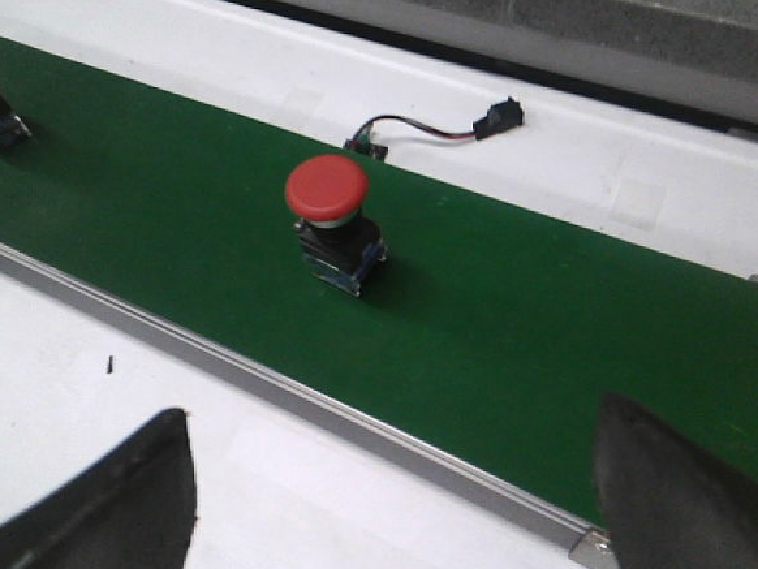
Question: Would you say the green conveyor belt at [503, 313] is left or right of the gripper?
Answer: right

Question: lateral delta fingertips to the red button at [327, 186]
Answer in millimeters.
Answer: left: 31

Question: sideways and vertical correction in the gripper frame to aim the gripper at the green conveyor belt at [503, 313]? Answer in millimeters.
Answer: right: 55 / down: 64

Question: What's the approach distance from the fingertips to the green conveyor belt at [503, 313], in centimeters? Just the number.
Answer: 20.7

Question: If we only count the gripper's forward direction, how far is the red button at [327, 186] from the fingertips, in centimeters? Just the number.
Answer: 17.9

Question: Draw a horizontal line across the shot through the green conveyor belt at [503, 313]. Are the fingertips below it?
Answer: yes

